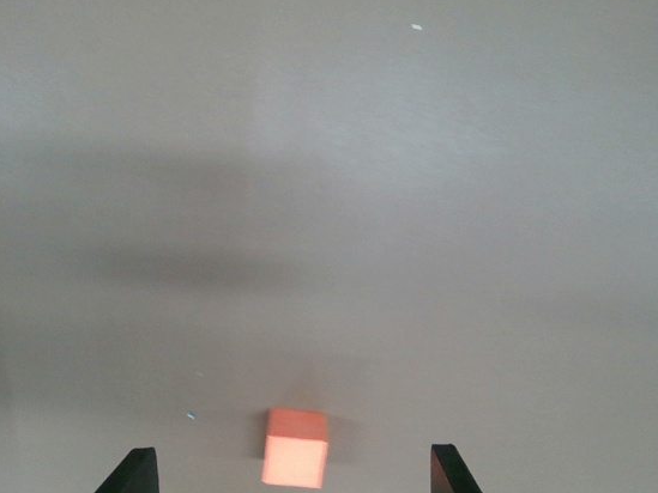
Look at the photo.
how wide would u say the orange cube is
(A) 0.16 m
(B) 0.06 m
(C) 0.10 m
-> B
